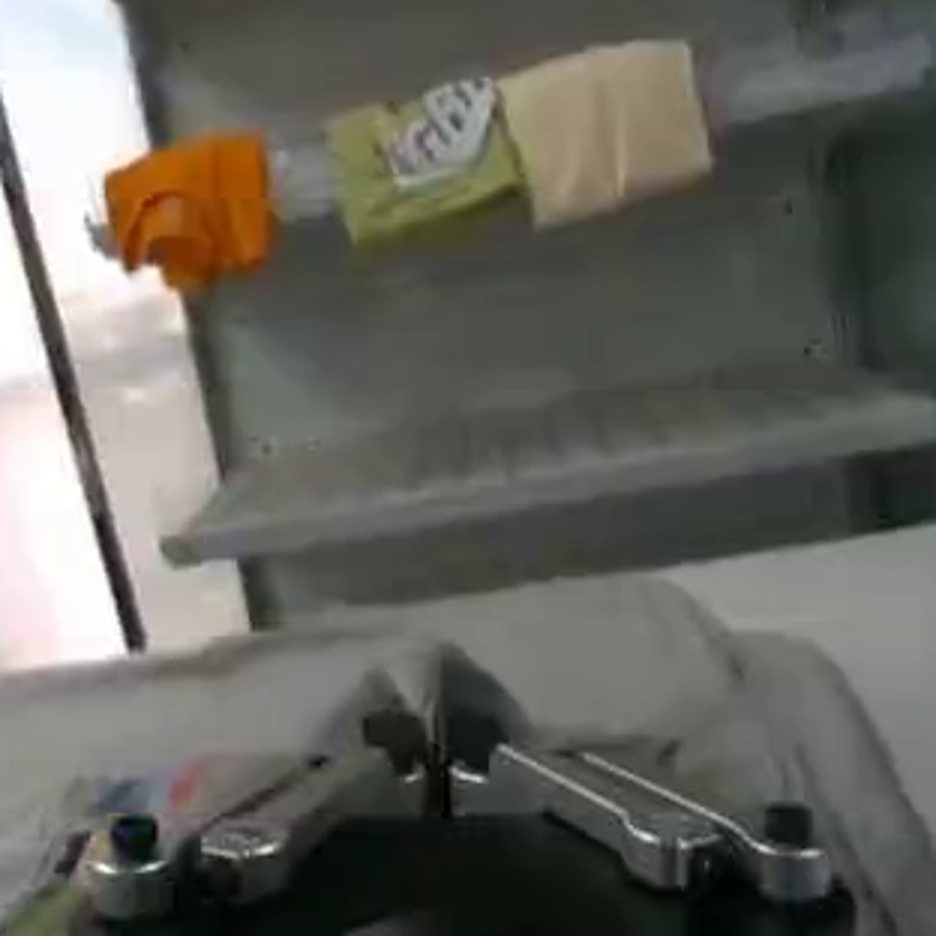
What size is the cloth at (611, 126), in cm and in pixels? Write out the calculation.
Real size: about 18.6 cm
Edge pixels: (521, 152), (700, 101)
Size in pixels = sqrt((700 - 521)^2 + (152 - 101)^2) = 186 px
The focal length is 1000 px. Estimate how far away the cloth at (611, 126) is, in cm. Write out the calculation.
Distance from the camera = focal length * real size / size in pixels = 1000 * 18.6 / 186 = 100.0 cm
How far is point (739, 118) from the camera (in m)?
1.014
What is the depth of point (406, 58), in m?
1.389
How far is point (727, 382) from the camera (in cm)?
133.7
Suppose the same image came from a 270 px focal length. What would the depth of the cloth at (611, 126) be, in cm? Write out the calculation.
Distance from the camera = focal length * real size / size in pixels = 270 * 18.6 / 186 = 27.0 cm
